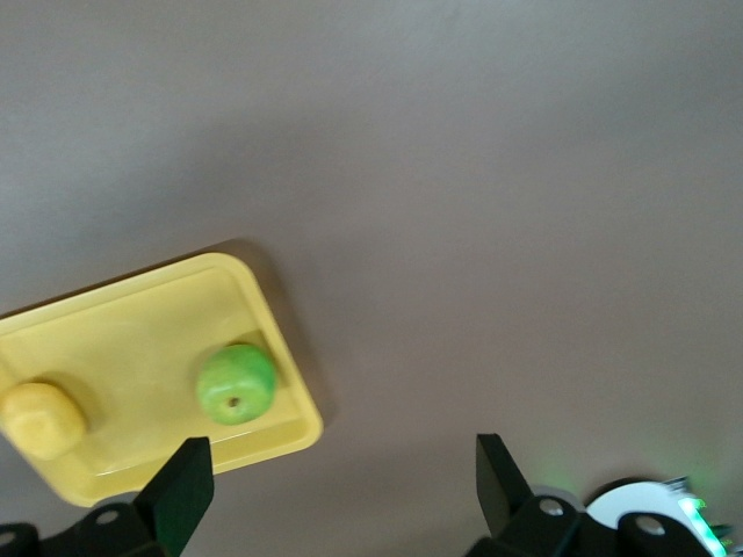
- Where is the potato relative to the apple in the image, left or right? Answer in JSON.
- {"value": "left"}
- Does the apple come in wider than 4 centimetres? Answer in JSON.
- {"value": true}
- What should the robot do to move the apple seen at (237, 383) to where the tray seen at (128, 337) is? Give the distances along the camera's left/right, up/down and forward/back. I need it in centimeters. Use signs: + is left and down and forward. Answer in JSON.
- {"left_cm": 13.2, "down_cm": -4.1, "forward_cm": 4.1}
